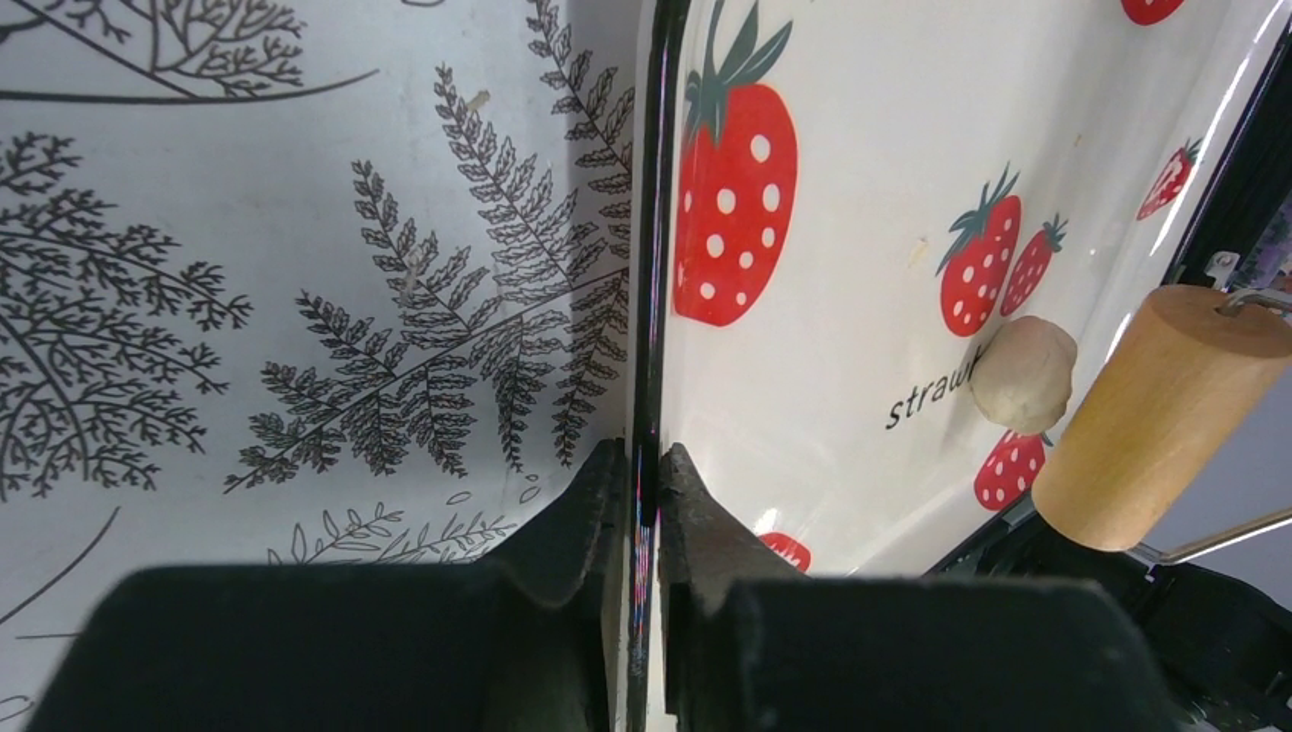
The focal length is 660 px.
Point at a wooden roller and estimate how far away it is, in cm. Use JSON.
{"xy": [1195, 365], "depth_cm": 19.7}
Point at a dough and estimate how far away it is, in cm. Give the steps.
Location: (1020, 382)
Edges: (1004, 425), (1049, 321)
Span in the image = sqrt((1049 - 1004)**2 + (425 - 321)**2) = 113 px
Actual span ~ 4.4 cm
Distance from the camera = focal length * actual span / span in the image = 660 * 4.4 / 113 = 25.7 cm
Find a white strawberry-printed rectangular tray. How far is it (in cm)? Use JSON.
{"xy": [943, 156], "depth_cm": 17.8}
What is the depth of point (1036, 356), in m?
0.248
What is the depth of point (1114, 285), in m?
0.327
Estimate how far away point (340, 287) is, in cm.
9.8
